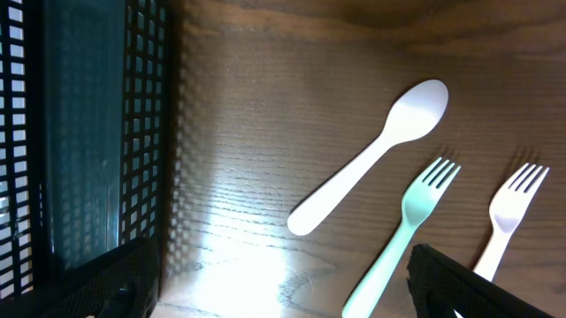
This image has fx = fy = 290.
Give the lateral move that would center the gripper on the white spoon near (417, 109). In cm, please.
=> Right by 10.1cm.
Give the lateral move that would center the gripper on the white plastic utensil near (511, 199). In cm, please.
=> Right by 17.7cm.
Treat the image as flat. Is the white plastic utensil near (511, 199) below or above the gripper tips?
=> Above.
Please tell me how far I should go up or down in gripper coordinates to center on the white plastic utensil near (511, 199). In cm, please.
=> Down by 4.9cm.
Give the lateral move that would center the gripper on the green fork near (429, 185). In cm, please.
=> Right by 11.5cm.
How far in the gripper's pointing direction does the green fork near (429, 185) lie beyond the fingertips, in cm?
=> 12.2cm.
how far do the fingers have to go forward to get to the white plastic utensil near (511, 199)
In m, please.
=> 0.115m.
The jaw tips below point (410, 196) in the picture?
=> Yes.
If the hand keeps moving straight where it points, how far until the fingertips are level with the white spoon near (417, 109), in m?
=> 0.136m.
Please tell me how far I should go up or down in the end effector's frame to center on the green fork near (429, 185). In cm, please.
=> Down by 4.1cm.
